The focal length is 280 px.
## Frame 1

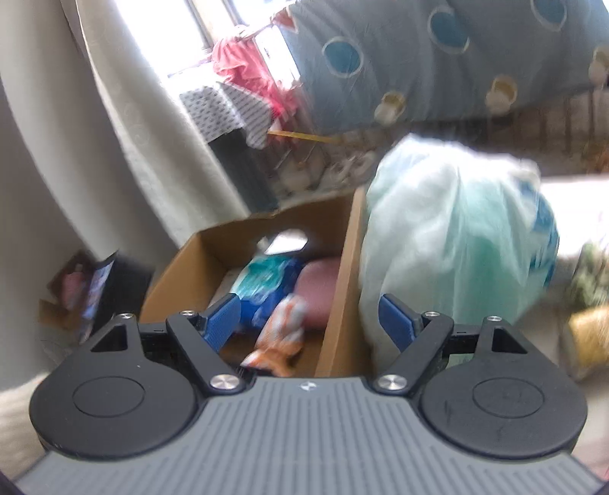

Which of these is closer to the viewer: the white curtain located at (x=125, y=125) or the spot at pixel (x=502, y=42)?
the white curtain located at (x=125, y=125)
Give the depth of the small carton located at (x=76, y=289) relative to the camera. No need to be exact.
765 millimeters
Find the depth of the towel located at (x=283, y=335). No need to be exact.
325 millimeters
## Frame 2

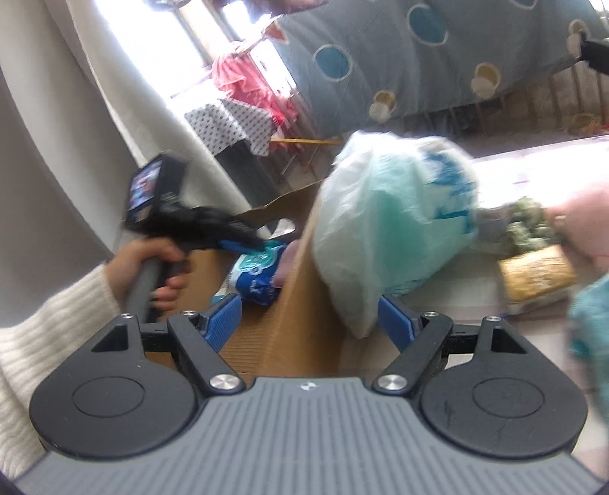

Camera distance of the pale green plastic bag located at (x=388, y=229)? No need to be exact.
238 millimeters
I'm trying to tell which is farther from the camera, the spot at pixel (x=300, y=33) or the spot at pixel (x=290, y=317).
the spot at pixel (x=300, y=33)
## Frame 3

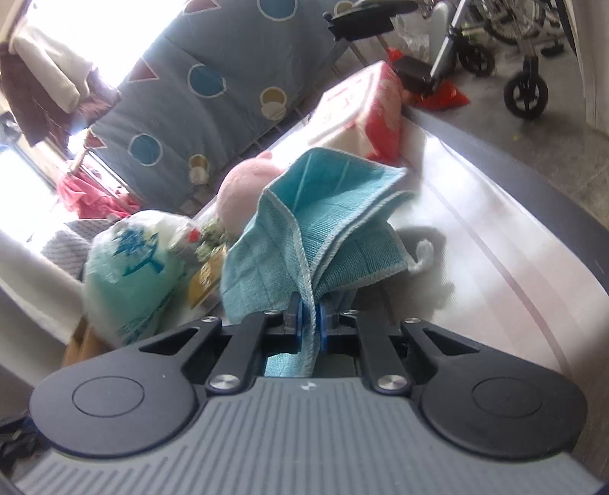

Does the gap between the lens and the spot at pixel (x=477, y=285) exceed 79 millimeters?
yep
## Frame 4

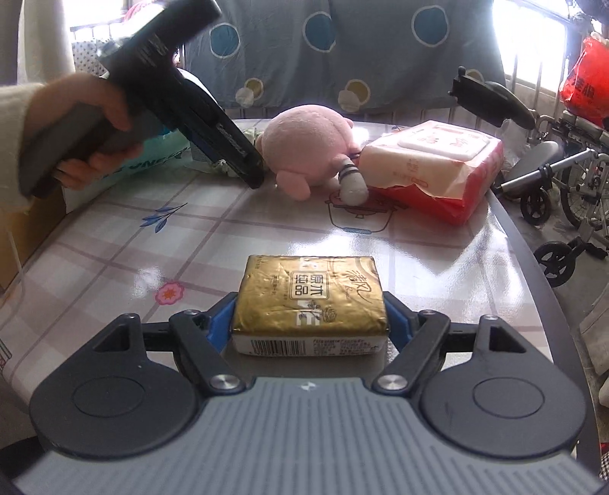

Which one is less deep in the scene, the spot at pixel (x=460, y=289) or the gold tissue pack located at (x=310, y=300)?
the gold tissue pack located at (x=310, y=300)
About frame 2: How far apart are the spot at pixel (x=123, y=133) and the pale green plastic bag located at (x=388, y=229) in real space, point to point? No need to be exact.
792 millimeters
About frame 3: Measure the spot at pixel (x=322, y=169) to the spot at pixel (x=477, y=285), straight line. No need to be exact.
107 millimeters
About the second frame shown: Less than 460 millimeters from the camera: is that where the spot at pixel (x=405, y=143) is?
yep
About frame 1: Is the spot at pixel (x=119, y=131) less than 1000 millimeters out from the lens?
yep
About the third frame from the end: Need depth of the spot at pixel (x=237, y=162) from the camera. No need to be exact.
1237 millimeters
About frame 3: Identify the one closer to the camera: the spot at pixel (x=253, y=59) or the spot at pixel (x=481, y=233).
the spot at pixel (x=481, y=233)
